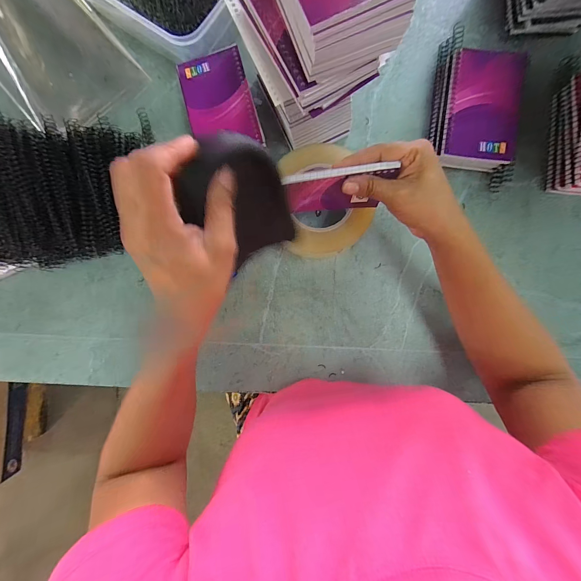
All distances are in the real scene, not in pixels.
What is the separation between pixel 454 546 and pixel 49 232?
1.539ft

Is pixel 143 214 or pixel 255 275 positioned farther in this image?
pixel 255 275

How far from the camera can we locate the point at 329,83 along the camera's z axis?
244 millimetres

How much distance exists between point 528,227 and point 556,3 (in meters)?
0.266

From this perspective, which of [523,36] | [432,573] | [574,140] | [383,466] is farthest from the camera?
[523,36]

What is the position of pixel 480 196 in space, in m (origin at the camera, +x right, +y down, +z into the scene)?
(0.250, -0.123, 0.365)

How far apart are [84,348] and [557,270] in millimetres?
641

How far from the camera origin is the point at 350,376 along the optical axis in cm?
36.4

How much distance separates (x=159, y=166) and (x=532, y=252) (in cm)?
44.0

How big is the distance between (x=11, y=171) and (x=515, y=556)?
0.540 metres

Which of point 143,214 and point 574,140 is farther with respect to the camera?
point 574,140

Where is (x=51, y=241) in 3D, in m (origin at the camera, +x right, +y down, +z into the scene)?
(-0.290, -0.059, 0.336)

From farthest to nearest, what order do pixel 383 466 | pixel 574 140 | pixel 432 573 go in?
pixel 574 140
pixel 383 466
pixel 432 573

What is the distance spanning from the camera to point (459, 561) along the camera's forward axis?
0.137m

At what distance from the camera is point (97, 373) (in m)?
0.384

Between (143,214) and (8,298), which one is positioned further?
(8,298)

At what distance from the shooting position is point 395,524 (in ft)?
0.509

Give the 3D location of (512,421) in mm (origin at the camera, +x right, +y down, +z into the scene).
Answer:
(232, 137, 290)

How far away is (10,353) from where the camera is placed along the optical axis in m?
0.396

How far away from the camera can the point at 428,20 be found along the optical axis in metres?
0.388

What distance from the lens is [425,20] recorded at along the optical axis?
0.389 metres

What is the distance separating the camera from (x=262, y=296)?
376 mm

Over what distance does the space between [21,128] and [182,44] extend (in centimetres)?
22.2
